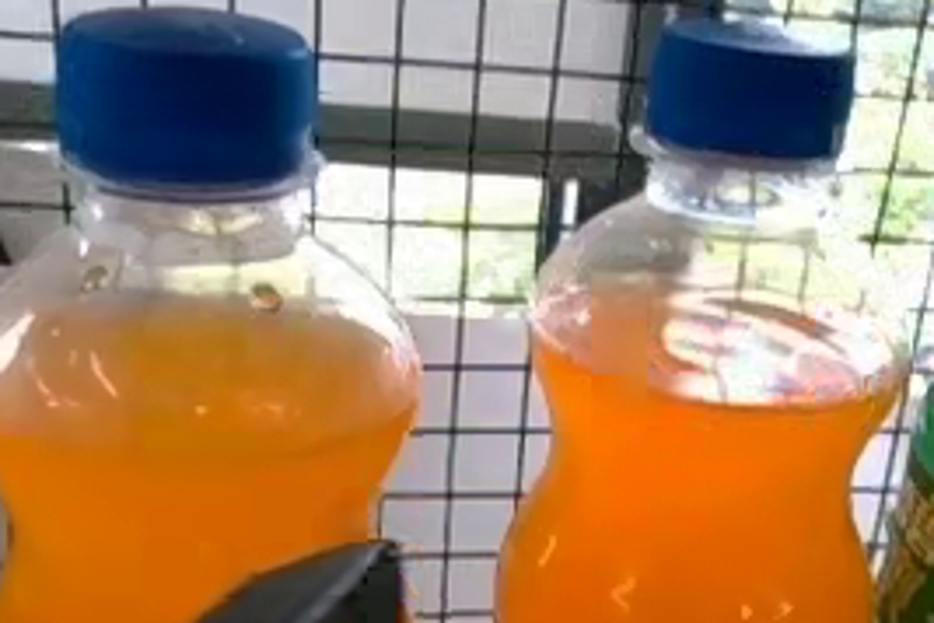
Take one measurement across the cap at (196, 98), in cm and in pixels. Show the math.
Physical span ~ 2.9 cm
Endpoints: (57, 98), (316, 98)
Apparent span = 316 - 57 = 259 px
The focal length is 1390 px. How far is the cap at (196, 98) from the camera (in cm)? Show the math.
Distance = focal length * physical span / apparent span = 1390 * 2.9 / 259 = 15.6 cm
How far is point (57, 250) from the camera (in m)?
0.169
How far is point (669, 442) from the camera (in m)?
0.206
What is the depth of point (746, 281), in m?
0.206
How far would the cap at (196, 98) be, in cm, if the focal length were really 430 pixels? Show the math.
Distance = focal length * physical span / apparent span = 430 * 2.9 / 259 = 4.8 cm
